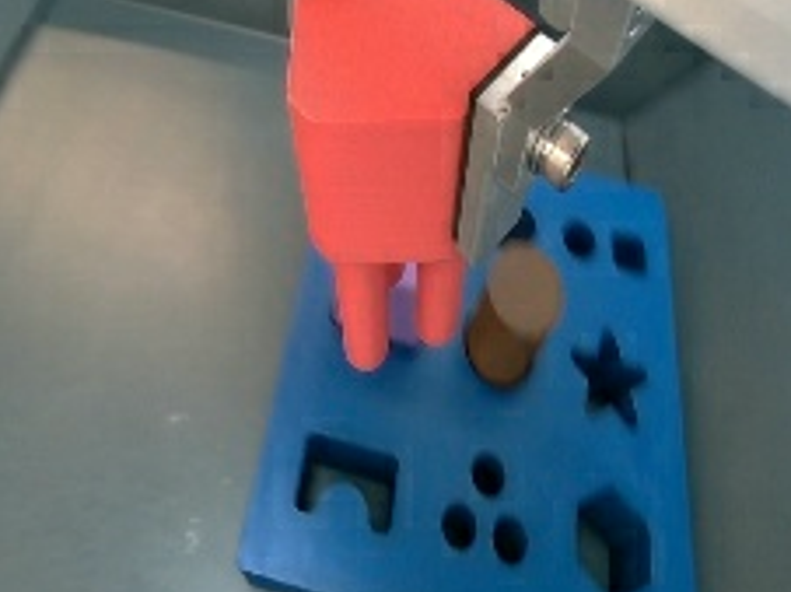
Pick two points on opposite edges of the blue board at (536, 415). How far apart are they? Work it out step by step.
Physical size ≈ 22.6 cm
Opposite edges: (283, 357), (679, 448)
Size in pixels = √((679 − 283)² + (448 − 357)²) = 406 px
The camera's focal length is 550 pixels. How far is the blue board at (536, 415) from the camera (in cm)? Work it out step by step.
Depth = focal length × physical size ÷ size in pixels = 550 × 22.6 ÷ 406 = 30.6 cm
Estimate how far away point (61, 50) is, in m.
0.456
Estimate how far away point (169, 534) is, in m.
0.315
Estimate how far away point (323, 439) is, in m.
0.300
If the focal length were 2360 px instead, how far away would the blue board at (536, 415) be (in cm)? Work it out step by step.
Depth = focal length × physical size ÷ size in pixels = 2360 × 22.6 ÷ 406 = 131.4 cm
